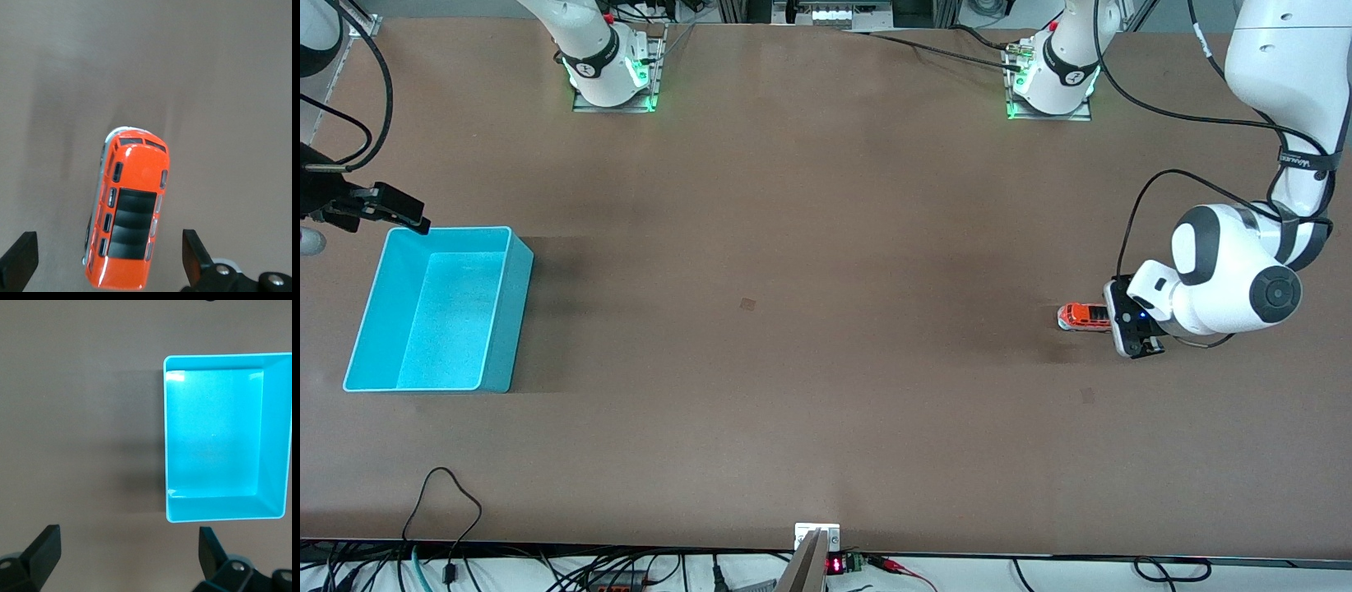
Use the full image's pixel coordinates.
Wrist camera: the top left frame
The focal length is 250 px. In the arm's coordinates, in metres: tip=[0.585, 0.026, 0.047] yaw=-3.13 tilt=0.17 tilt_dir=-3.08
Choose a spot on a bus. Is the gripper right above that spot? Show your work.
Bus: pixel (129, 213)
Going straight down, the gripper lands at: (110, 232)
Gap right in the picture ≈ 0.013 m
Gap up in the picture ≈ 0.013 m
Picture right, in the arm's axes = (cos(yaw), sin(yaw)) = (cos(-3.13), sin(-3.13)) = (-1.000, -0.012)
Picture up, in the arm's axes = (-sin(yaw), cos(yaw)) = (0.012, -1.000)
Move = gap right × picture right + gap up × picture up = 0.013 × (-1.000, -0.012) + 0.013 × (0.012, -1.000) = (-0.013, -0.013) m
Target = tip + move = (0.585, 0.026) + (-0.013, -0.013) = (0.572, 0.013) m
Distance to move = √((-0.013)² + (-0.013)²) = 0.018 m
Lined up (within 0.02 m)? 0.018 < 0.02, so yes
